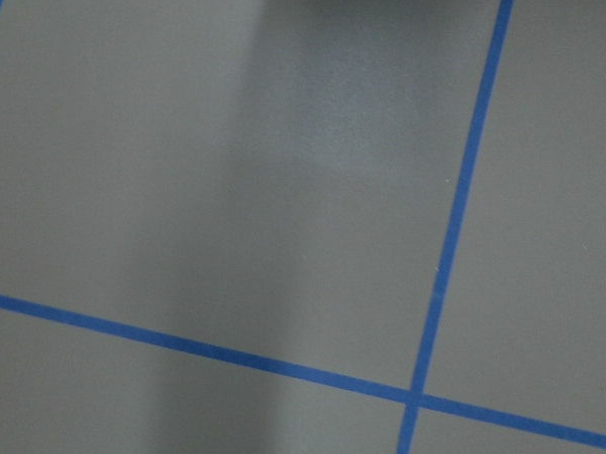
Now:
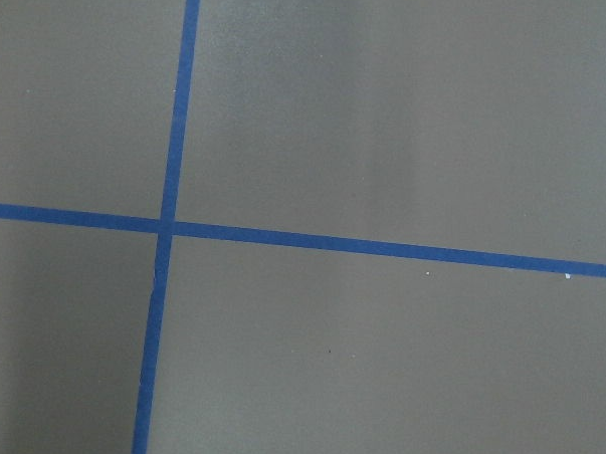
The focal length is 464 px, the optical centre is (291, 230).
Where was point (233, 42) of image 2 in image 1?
[497, 225]
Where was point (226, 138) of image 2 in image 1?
[481, 318]
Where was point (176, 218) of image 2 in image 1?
[425, 391]
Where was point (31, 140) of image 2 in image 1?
[303, 300]
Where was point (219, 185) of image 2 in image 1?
[469, 364]
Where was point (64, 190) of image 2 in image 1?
[327, 351]
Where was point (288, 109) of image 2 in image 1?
[545, 297]
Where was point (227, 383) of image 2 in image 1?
out of view
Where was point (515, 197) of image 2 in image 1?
out of view
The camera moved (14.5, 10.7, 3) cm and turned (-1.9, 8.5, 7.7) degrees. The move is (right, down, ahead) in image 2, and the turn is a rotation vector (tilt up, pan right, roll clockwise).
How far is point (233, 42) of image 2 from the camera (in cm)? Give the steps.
In image 1: (497, 225)
Lens distortion: small
Corrected for the turn = (497, 225) rotated by (1.9, -8.5, -7.7) degrees = (416, 189)
Disparity in x = 416 − 233 = 183 px
Pixels from centre = 416 − 291 = 125 px
Depth = (focal length × move right − pixels from centre × move ahead) / disparity = (464 × 14.5 − 125 × 3) / 183 = (6728 − 375) / 183 = 6353 / 183 = 34.7 cm
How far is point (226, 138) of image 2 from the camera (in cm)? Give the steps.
In image 1: (481, 318)
Lens distortion: small
Corrected for the turn = (481, 318) rotated by (1.9, -8.5, -7.7) degrees = (413, 278)
Disparity in x = 413 − 226 = 187 px
Pixels from centre = 413 − 291 = 122 px
Depth = (focal length × move right − pixels from centre × move ahead) / disparity = (464 × 14.5 − 122 × 3) / 187 = (6728 − 366) / 187 = 6362 / 187 = 34.0 cm
